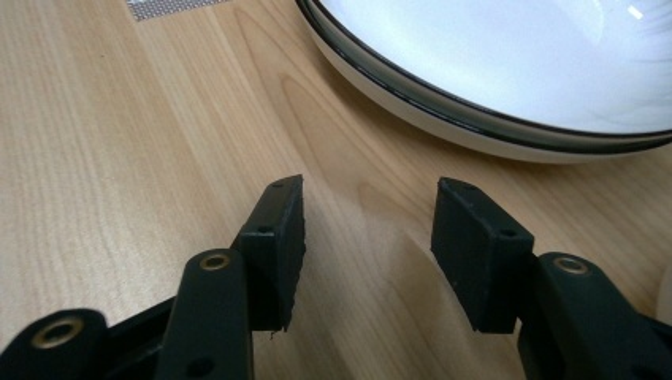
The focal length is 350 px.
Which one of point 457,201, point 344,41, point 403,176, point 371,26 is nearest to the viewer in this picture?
point 457,201

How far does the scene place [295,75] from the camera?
14.6cm

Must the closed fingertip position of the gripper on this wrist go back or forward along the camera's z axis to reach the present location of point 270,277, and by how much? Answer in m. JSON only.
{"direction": "back", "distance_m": 0.042}

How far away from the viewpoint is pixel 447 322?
10.3 centimetres

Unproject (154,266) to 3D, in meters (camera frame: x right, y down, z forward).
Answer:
(-0.053, 0.023, 0.101)

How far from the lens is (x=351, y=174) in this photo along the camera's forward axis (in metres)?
0.12

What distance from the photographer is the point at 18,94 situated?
0.12m

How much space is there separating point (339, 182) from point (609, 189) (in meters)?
0.11

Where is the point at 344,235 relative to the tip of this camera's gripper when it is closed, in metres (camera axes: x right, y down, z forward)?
(-0.006, 0.007, 0.001)

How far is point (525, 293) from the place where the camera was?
70mm

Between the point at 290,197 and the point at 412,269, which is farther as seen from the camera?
the point at 412,269

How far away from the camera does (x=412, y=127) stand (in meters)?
0.14

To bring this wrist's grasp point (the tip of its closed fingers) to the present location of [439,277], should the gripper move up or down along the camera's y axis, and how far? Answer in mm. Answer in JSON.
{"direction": "down", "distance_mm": 20}

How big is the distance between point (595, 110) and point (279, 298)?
139mm

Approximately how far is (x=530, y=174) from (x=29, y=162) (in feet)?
0.59

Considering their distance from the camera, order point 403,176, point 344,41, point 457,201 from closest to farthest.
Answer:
point 457,201 → point 344,41 → point 403,176

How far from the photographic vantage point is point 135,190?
11.2 cm

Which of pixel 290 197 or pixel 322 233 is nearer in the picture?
pixel 290 197

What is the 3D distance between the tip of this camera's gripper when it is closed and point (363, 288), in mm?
23

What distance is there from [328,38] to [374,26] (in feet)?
0.17

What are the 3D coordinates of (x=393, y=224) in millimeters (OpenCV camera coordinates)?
(20, 12, 117)

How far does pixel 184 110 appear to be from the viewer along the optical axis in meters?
0.13

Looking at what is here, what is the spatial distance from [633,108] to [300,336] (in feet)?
0.47

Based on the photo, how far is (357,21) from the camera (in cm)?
14.7

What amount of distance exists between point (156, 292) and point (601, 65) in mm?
198

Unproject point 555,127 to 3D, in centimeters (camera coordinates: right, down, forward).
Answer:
(6.0, -1.7, 9.3)

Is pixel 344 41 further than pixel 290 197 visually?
Yes
